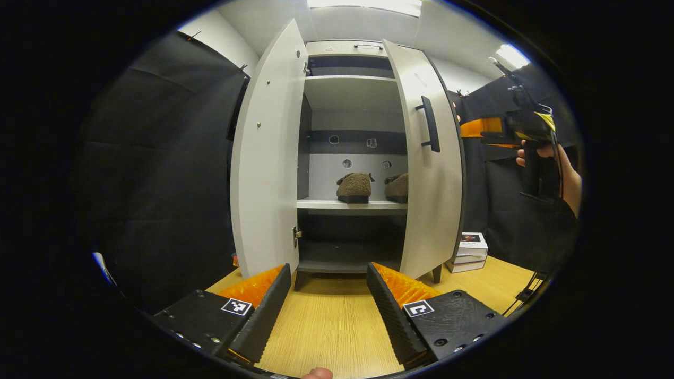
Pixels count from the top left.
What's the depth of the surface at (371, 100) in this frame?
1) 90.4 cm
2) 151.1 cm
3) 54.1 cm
3
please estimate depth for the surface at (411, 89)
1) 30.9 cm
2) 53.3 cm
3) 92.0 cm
1
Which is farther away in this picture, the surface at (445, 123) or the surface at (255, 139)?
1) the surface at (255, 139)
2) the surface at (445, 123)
2
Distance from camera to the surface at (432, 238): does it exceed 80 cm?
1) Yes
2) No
2
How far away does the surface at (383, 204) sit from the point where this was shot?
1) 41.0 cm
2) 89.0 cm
1
